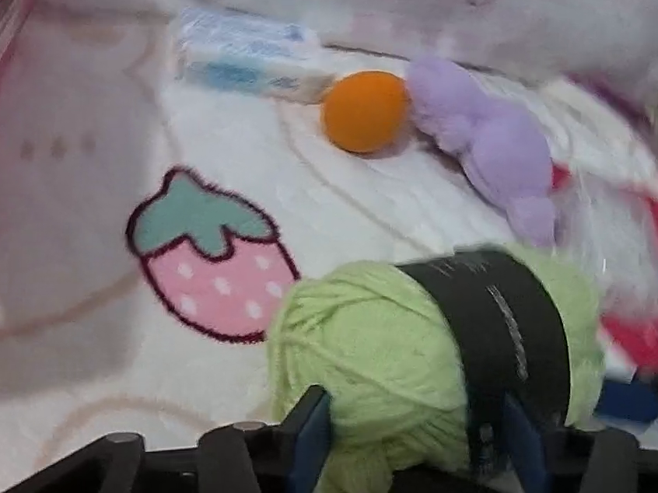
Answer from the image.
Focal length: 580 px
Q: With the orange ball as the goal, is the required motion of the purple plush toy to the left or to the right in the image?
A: left
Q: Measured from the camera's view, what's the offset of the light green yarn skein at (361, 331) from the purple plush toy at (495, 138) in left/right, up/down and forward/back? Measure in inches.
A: 2.2 left / 3.3 down / 5.7 back
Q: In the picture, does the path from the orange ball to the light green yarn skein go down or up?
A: down
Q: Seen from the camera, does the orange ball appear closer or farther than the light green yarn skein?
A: farther
